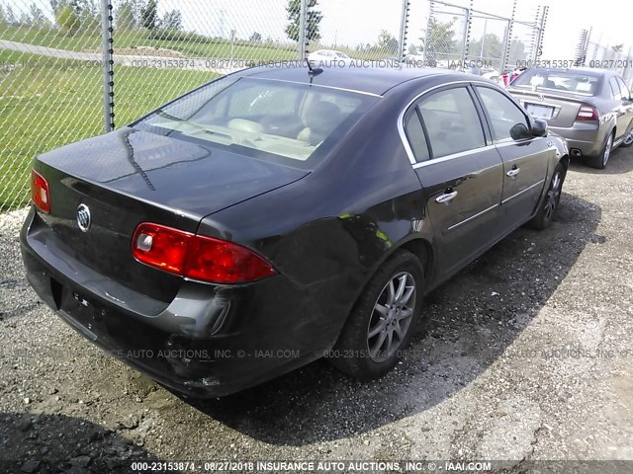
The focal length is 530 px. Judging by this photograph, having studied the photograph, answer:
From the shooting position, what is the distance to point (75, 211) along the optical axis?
7.80ft

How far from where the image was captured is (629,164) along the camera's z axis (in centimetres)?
919

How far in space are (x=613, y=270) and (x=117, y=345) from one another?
13.6 ft

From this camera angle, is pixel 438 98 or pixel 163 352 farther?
pixel 438 98

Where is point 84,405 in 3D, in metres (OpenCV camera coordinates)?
(-1.12, 0.81, 2.55)

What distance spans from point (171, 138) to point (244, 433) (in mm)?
1558

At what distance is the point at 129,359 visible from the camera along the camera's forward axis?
7.35 ft

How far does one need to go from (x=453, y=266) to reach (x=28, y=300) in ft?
9.10

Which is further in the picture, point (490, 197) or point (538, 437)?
point (490, 197)

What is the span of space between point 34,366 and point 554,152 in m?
4.57

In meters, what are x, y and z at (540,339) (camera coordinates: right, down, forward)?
(1.45, 0.66, 3.42)

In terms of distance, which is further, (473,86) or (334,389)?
(473,86)

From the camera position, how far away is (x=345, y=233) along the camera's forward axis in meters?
2.38

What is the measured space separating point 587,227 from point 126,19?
537 centimetres

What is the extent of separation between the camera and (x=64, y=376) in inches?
108

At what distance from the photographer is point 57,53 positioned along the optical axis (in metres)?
5.53

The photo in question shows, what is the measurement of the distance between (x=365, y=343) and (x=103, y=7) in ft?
13.5

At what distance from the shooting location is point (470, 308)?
3.75m

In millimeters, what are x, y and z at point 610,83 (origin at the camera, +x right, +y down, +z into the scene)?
(4864, -2542, 8734)

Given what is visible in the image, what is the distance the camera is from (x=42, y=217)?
264 cm

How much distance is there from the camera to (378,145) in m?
2.70

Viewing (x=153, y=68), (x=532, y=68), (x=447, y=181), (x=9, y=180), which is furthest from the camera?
(x=532, y=68)

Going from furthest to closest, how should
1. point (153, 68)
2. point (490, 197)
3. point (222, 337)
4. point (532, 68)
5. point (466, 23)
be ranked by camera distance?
point (466, 23)
point (532, 68)
point (153, 68)
point (490, 197)
point (222, 337)
